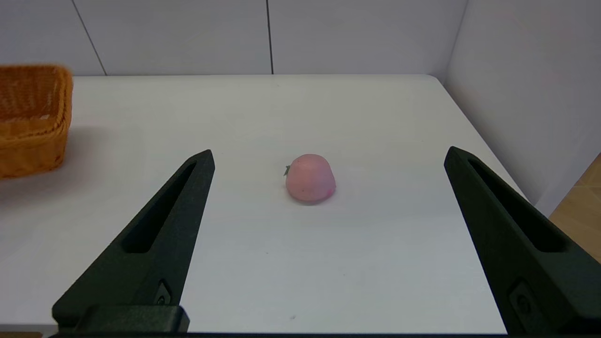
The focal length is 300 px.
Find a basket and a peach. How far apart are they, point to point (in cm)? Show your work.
Basket: at (36, 85), depth ≈ 49.8 cm
Peach: at (310, 176), depth ≈ 35.1 cm
Difference in the image plane ≈ 47.2 cm
Depth difference = 49.8 - 35.1 = 14.7 cm
Distance = sqrt(difference in the image plane^2 + depth difference^2) = sqrt(47.2^2 + 14.7^2) = 49.4 cm
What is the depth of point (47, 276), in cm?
31.0
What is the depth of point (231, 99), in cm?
61.2
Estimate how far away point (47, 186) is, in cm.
41.9
